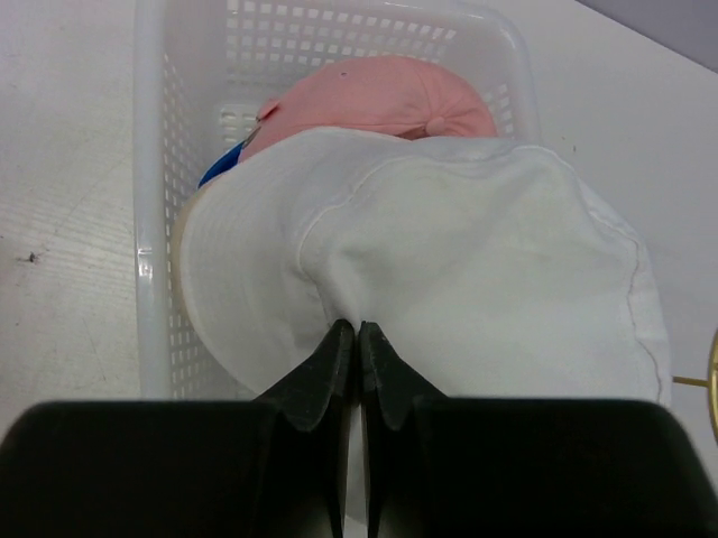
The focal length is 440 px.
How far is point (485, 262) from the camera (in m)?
0.16
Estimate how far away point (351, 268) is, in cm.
14.6
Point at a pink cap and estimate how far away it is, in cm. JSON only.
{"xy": [397, 95], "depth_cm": 27.1}
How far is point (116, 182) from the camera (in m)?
0.33
